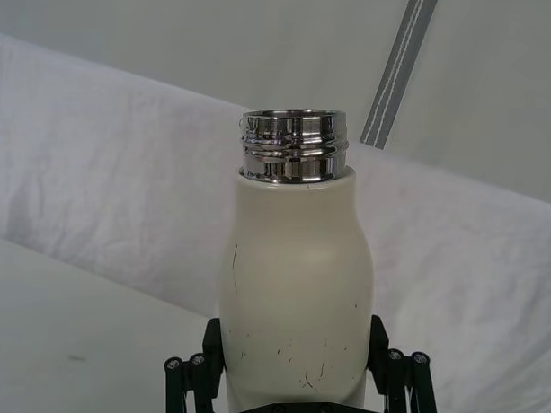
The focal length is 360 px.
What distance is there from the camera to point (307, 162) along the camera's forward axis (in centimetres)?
12.5

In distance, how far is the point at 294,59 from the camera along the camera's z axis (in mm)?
747

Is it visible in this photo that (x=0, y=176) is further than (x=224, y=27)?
No

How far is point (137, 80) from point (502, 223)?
1.944ft

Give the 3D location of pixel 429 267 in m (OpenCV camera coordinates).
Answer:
(0.230, 0.091, 0.523)

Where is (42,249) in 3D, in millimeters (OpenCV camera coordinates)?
(-417, 77, 634)

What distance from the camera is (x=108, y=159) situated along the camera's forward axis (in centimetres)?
58.5

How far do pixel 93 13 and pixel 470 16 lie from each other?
804 mm

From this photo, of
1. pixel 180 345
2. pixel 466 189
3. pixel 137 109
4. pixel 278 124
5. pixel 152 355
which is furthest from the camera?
pixel 137 109

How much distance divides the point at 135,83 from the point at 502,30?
2.201ft

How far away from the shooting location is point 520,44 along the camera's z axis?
0.658m

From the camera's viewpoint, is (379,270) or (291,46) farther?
(291,46)

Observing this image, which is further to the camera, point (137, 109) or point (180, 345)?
point (137, 109)

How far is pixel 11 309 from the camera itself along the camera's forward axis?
42.0 centimetres

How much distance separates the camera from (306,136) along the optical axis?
0.402 feet

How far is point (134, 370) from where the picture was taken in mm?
384

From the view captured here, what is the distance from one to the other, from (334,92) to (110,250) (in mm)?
531

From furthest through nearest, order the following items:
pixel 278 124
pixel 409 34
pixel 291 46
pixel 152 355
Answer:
pixel 291 46
pixel 409 34
pixel 152 355
pixel 278 124

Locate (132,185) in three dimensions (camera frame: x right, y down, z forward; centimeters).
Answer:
(-23.4, -3.5, 58.4)

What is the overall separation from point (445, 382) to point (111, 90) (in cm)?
70.5

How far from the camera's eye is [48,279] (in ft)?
1.640

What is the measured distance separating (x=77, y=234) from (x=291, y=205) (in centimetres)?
60.7

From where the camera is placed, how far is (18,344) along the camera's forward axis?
1.226ft
